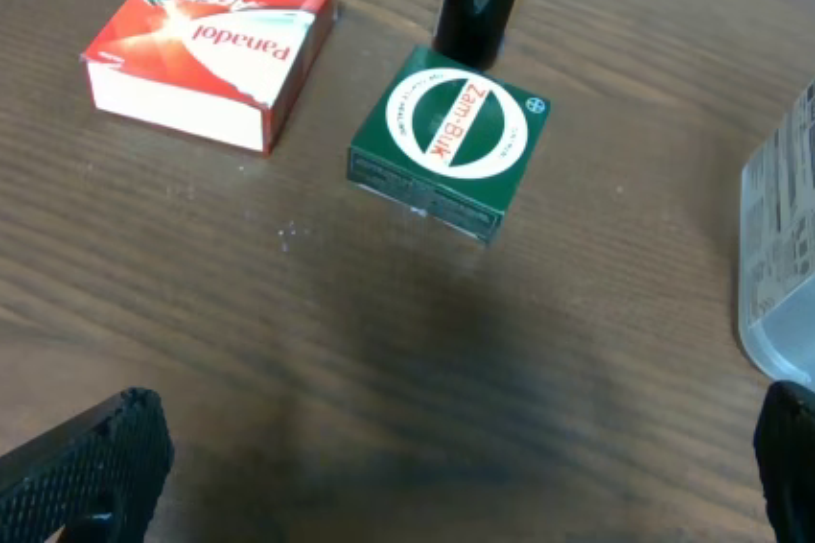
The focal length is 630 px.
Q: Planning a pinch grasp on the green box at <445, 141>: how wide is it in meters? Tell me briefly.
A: roughly 0.062 metres
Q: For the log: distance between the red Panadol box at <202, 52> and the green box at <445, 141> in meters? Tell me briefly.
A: That's roughly 0.097 metres.
